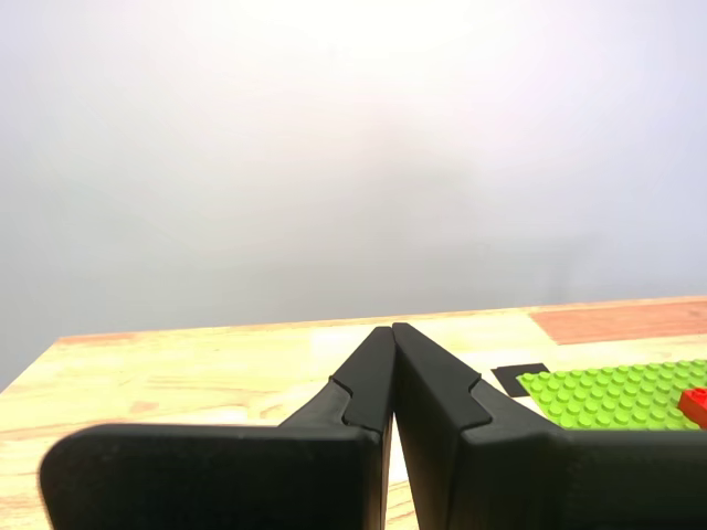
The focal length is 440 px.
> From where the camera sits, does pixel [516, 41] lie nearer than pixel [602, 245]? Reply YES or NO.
YES
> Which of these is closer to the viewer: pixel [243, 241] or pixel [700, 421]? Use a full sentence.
From the camera's viewpoint, the closer of pixel [243, 241] and pixel [700, 421] is pixel [700, 421].
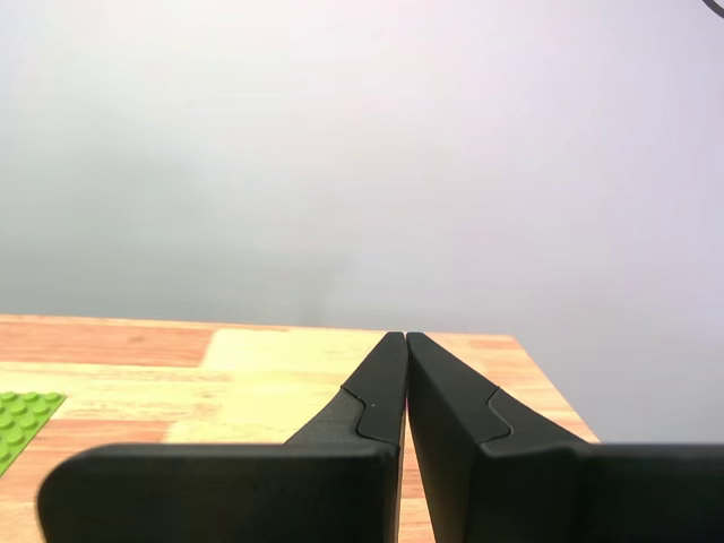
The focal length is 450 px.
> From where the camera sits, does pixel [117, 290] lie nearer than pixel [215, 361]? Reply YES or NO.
NO
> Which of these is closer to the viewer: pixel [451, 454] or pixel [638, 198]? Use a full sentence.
From the camera's viewpoint, the closer of pixel [451, 454] and pixel [638, 198] is pixel [451, 454].
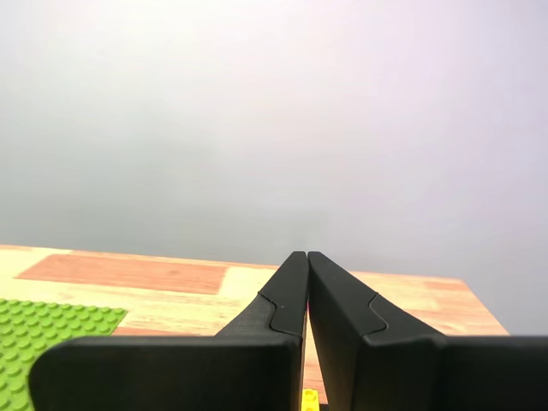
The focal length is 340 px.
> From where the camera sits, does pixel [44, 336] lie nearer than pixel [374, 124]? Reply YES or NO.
YES
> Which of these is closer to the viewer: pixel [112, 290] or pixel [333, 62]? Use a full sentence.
From the camera's viewpoint, the closer of pixel [112, 290] and pixel [333, 62] is pixel [112, 290].
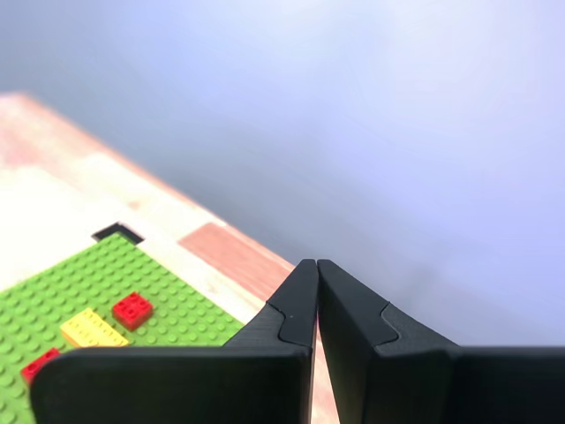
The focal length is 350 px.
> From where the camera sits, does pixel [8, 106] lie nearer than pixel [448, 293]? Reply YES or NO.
YES
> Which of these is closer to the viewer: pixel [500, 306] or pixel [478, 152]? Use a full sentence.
From the camera's viewpoint, the closer of pixel [500, 306] and pixel [478, 152] is pixel [478, 152].
